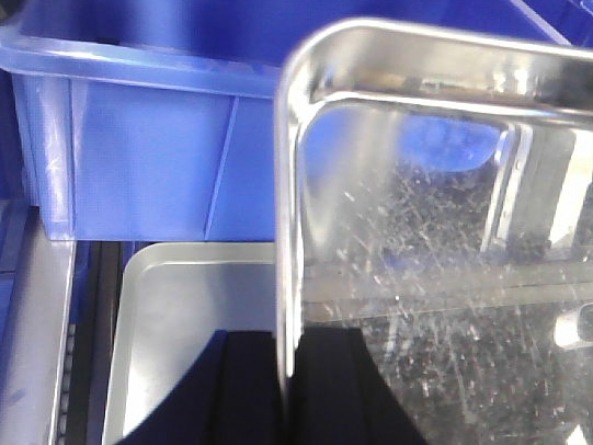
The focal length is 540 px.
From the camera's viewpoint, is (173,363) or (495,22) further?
(495,22)

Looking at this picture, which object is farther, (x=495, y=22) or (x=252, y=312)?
(x=495, y=22)

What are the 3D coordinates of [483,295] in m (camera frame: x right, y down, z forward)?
(0.067, 0.026, 0.198)

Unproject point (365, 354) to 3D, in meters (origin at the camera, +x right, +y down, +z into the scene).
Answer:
(0.013, 0.025, 0.106)

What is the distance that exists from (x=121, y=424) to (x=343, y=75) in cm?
26.5

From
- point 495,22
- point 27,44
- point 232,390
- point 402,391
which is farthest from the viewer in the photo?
point 495,22

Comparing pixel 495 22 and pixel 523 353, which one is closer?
pixel 523 353

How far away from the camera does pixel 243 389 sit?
94 mm

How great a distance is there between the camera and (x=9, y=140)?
36.9cm

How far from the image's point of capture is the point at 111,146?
1.159ft

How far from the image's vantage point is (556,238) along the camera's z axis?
213 millimetres

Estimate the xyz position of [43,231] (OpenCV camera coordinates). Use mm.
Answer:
(-194, 7, 410)

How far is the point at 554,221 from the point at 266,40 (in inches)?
20.33

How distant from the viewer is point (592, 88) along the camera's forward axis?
207 millimetres

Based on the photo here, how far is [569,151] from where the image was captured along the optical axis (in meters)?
0.218

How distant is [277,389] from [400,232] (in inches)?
4.15

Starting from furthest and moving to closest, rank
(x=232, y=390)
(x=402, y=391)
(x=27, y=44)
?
(x=27, y=44) > (x=402, y=391) > (x=232, y=390)

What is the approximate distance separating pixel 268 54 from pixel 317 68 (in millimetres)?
528

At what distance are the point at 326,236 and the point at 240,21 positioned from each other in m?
0.523

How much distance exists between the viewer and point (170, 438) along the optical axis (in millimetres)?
78

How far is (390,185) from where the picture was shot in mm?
189

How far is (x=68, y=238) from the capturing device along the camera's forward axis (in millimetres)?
412

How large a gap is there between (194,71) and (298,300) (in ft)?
0.742
